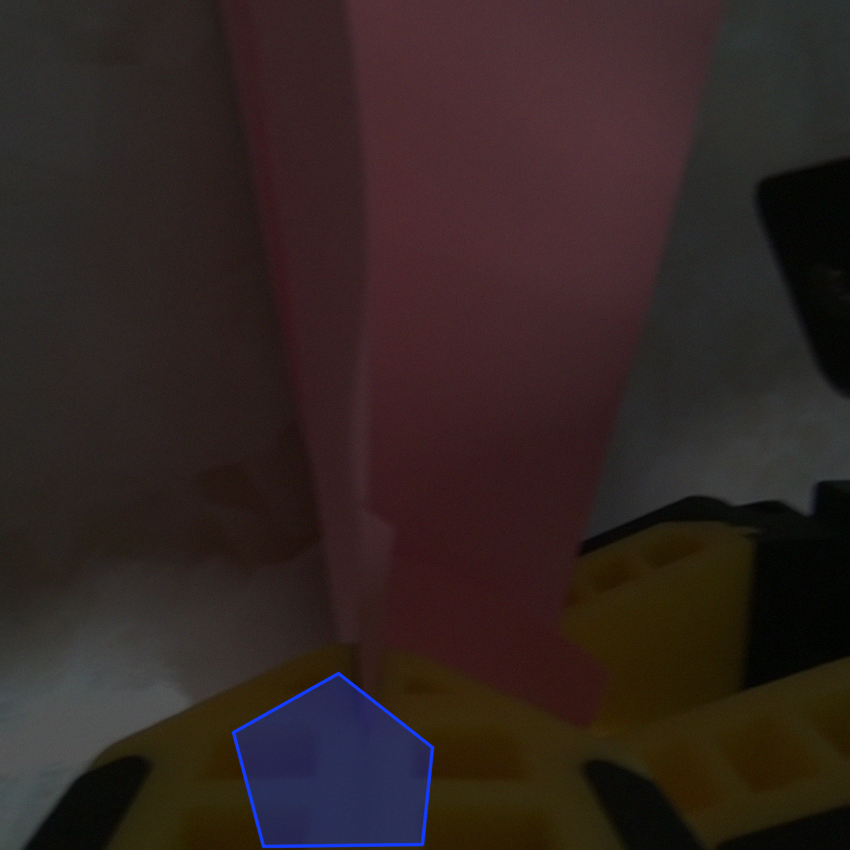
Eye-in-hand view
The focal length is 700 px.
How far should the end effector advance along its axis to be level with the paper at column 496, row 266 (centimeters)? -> Around 7.9 centimetres to go.
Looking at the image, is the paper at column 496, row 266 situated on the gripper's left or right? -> Right!
